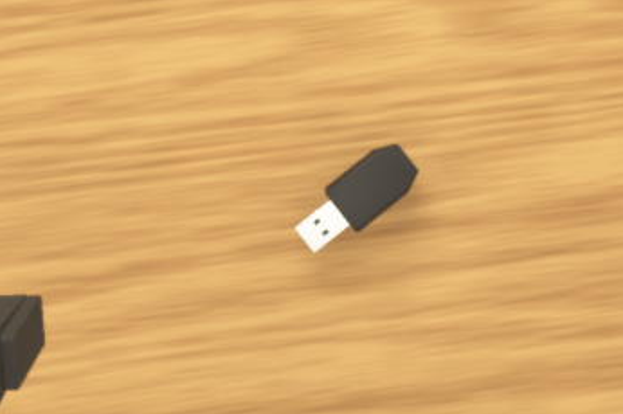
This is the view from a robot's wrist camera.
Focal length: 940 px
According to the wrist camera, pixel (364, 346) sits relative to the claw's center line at 53mm down.
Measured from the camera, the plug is 241mm away.
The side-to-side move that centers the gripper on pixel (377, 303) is 8mm to the right.
